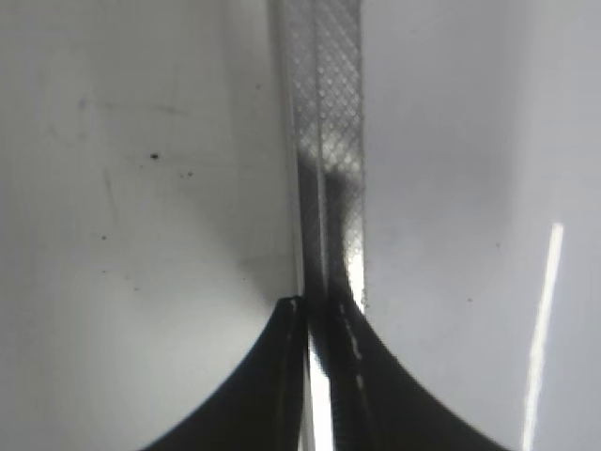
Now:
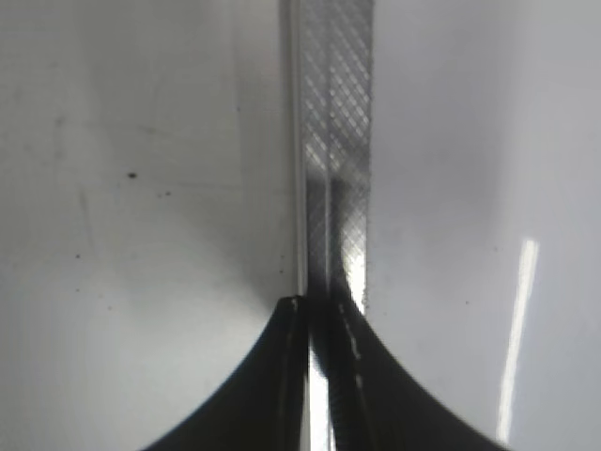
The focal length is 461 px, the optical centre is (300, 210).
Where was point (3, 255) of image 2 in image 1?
[33, 240]
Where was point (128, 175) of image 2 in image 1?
[150, 160]
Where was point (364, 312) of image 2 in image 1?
moved
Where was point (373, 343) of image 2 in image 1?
on the gripper
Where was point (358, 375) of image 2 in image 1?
on the gripper
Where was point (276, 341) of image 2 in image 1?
on the gripper
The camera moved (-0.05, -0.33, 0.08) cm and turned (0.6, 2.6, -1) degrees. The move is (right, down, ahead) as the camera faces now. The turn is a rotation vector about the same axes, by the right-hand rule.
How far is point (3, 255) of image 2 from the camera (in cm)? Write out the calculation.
In image 1: (33, 240)
Lens distortion: small
Without the rotation = (33, 240) rotated by (-0.6, -2.6, 1) degrees = (4, 241)
Parallax in y = 241 - 255 = -14 px
Pixels from centre = 241 - 210 = 31 px
Depth = (focal length * move down - pixels from centre * move ahead) / parallax = (461 * (-0.33) - 31 * 0.08) / (-14) = (-152.13 - 2.48) / (-14) = -154.61 / (-14) = 11.0 cm
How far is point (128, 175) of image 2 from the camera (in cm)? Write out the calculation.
In image 1: (150, 160)
Lens distortion: small
Without the rotation = (150, 160) rotated by (-0.6, -2.6, 1) degrees = (128, 161)
Parallax in y = 161 - 175 = -14 px
Pixels from centre = 161 - 210 = -49 px
Depth = (focal length * move down - pixels from centre * move ahead) / parallax = (461 * (-0.33) - (-49) * 0.08) / (-14) = (-152.13 - (-3.92)) / (-14) = -148.21 / (-14) = 10.6 cm
